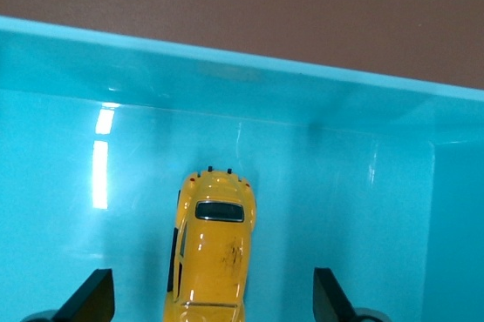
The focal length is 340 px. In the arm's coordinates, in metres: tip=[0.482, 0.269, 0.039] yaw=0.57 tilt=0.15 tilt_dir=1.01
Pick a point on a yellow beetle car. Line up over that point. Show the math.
Yellow beetle car: pixel (216, 209)
Spot straight below the gripper: (213, 268)
Gap right in the image ≈ 0.003 m
Gap up in the image ≈ 0.030 m
Image right, in the arm's axes = (cos(yaw), sin(yaw)) = (cos(0.57), sin(0.57)) = (0.842, 0.540)
Image up, in the arm's axes = (-sin(yaw), cos(yaw)) = (-0.540, 0.842)
Move = gap right * image right + gap up * image up = 0.003 * (0.842, 0.540) + 0.030 * (-0.540, 0.842) = (-0.014, 0.027) m
Goal = tip + move = (0.482, 0.269) + (-0.014, 0.027) = (0.468, 0.296) m
Distance to move = sqrt((-0.014)^2 + 0.027^2) = 0.030 m
Lined up already (within 0.02 m)? 0.030 >= 0.02, so no
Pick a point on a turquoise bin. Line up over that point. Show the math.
Turquoise bin: pixel (378, 174)
Spot straight below the gripper: (213, 268)
Gap right in the image ≈ 0.117 m
Gap up in the image ≈ 0.039 m
Image right, in the arm's axes = (cos(yaw), sin(yaw)) = (cos(0.57), sin(0.57)) = (0.842, 0.540)
Image up, in the arm's axes = (-sin(yaw), cos(yaw)) = (-0.540, 0.842)
Move = gap right * image right + gap up * image up = 0.117 * (0.842, 0.540) + 0.039 * (-0.540, 0.842) = (0.077, 0.096) m
Goal = tip + move = (0.482, 0.269) + (0.077, 0.096) = (0.559, 0.365) m
Distance to move = sqrt(0.077^2 + 0.096^2) = 0.123 m
Lined up already (within 0.02 m)? 0.123 >= 0.02, so no
